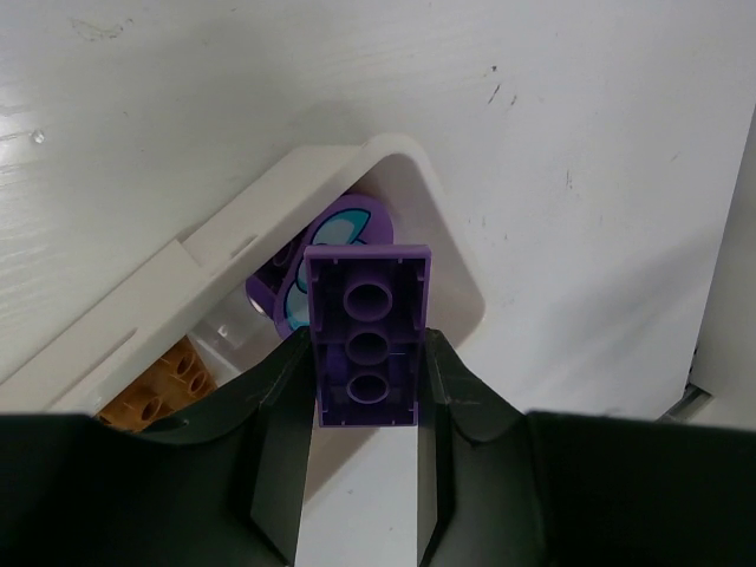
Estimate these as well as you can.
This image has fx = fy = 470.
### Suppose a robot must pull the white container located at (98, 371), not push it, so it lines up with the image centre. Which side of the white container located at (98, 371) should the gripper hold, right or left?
right

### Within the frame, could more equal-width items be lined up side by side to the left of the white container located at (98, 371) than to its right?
no

